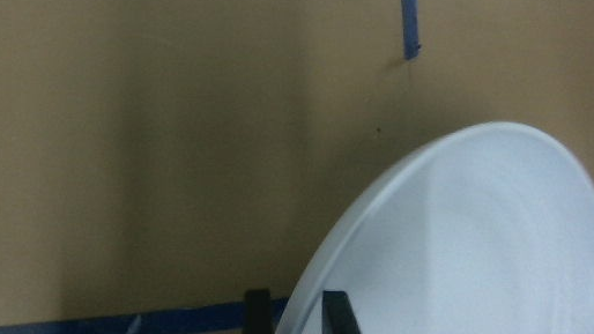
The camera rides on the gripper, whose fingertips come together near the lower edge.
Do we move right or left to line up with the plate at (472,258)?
right

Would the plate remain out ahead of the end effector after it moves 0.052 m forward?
yes

